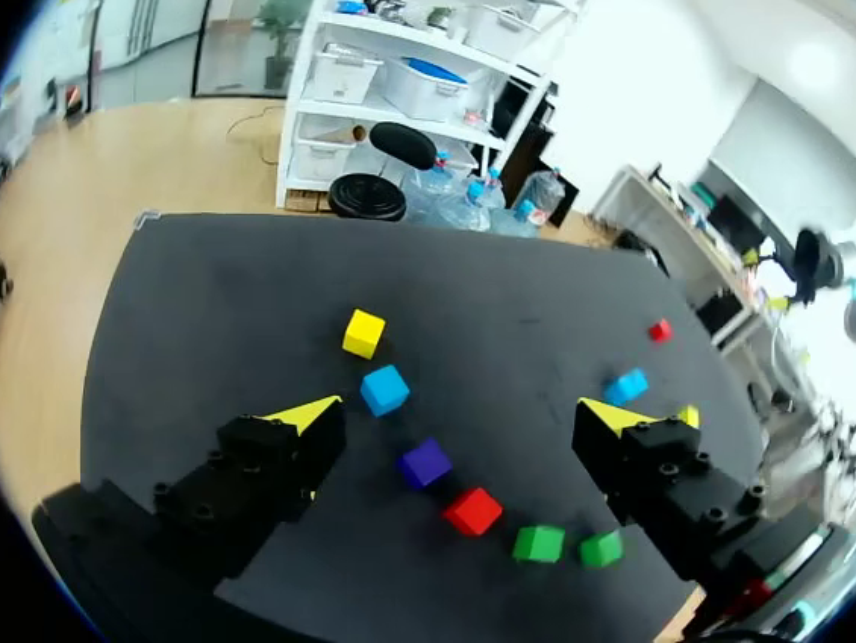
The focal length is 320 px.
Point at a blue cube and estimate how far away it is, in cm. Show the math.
Pixel: (385, 392)
Edges: (375, 372), (394, 409)
Size in the image = sqrt((394 - 375)^2 + (409 - 372)^2) = 42 px
Real size ≈ 3.5 cm
Distance = focal length * real size / size in the image = 320 * 3.5 / 42 = 26.7 cm
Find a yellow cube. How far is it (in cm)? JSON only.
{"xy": [364, 331], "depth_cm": 28.0}
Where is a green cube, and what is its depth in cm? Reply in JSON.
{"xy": [540, 543], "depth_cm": 19.5}
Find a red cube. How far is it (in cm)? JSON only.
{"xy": [476, 510], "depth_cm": 20.4}
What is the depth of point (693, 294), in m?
2.481
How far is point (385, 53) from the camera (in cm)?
131.6
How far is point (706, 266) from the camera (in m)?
2.330
